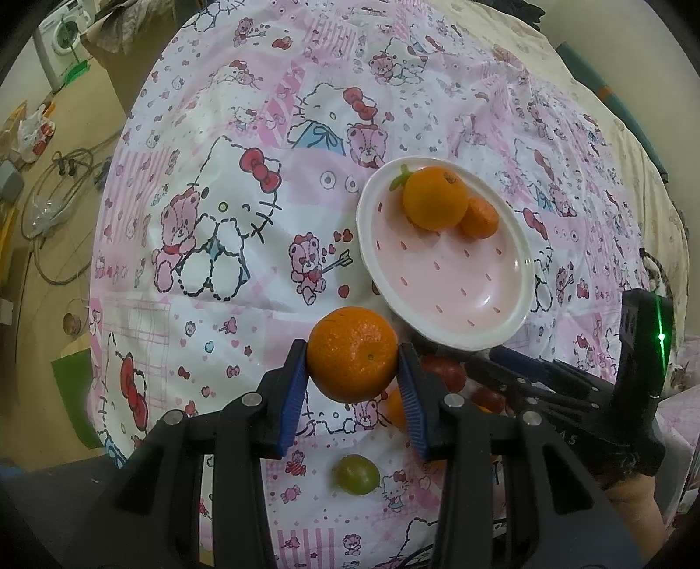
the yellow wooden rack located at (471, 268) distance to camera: Not in the image.
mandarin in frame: Yes.
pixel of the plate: (518, 280)
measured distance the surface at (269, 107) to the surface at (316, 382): 0.259m.
